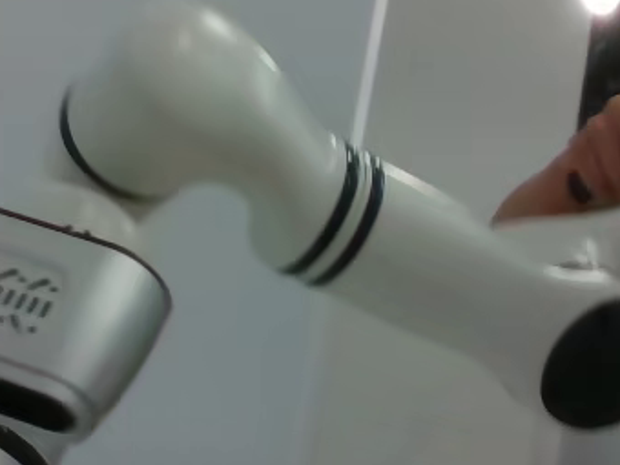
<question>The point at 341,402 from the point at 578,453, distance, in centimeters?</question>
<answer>199.2 cm.</answer>
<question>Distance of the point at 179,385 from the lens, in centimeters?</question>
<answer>86.6 cm.</answer>
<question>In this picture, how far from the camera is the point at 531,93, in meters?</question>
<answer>2.178 m.</answer>
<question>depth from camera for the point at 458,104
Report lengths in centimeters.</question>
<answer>217.2 cm.</answer>
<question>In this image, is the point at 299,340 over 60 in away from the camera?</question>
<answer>No.</answer>
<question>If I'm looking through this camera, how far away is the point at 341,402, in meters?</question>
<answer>2.000 m.</answer>
